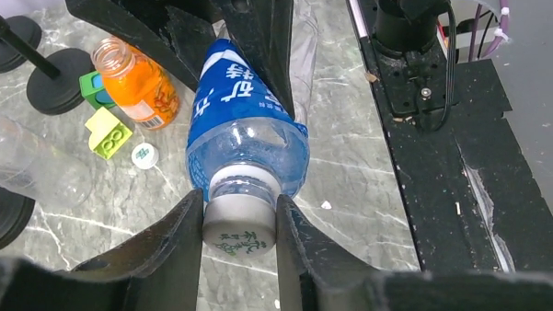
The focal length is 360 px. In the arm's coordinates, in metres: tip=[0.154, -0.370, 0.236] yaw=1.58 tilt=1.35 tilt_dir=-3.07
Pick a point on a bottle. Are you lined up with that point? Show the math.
Bottle: at (139, 86)
Spot straight below the gripper: (243, 202)
Gap right in the image ~ -0.163 m
Gap up in the image ~ 0.192 m
Image right, in the arm's axes = (cos(yaw), sin(yaw)) = (cos(1.58), sin(1.58)) = (-0.009, 1.000)
Image up, in the arm's axes = (-sin(yaw), cos(yaw)) = (-1.000, -0.009)
Move = gap right * image right + gap up * image up = -0.163 * (-0.009, 1.000) + 0.192 * (-1.000, -0.009) = (-0.191, -0.165) m
Goal = tip + move = (0.154, -0.370) + (-0.191, -0.165) = (-0.037, -0.535) m
Length of the move = sqrt((-0.191)**2 + (-0.165)**2) = 0.252 m
Lined up (within 0.02 m)? 0.252 >= 0.02, so no
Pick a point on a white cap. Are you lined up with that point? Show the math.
White cap: at (144, 155)
Spot straight below the gripper: (243, 202)
Gap right in the image ~ -0.185 m
Gap up in the image ~ 0.142 m
Image right, in the arm's axes = (cos(yaw), sin(yaw)) = (cos(1.58), sin(1.58)) = (-0.009, 1.000)
Image up, in the arm's axes = (-sin(yaw), cos(yaw)) = (-1.000, -0.009)
Move = gap right * image right + gap up * image up = -0.185 * (-0.009, 1.000) + 0.142 * (-1.000, -0.009) = (-0.140, -0.186) m
Goal = tip + move = (0.154, -0.370) + (-0.140, -0.186) = (0.014, -0.556) m
Length of the move = sqrt((-0.140)**2 + (-0.186)**2) = 0.233 m
Lined up (within 0.02 m)? 0.233 >= 0.02, so no
